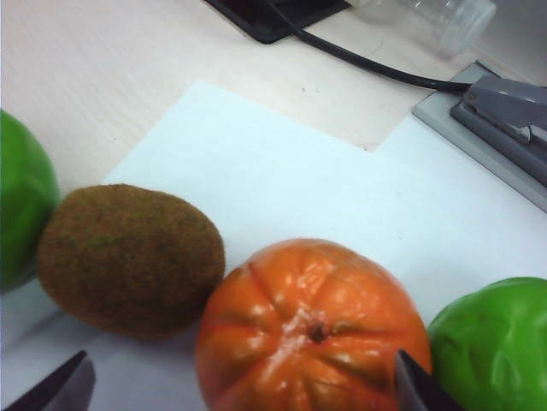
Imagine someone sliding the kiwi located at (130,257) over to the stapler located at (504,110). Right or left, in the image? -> right
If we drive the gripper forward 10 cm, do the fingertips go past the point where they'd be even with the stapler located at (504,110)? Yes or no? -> no
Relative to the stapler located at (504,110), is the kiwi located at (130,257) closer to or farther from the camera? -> closer
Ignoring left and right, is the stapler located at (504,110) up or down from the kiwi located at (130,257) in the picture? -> up
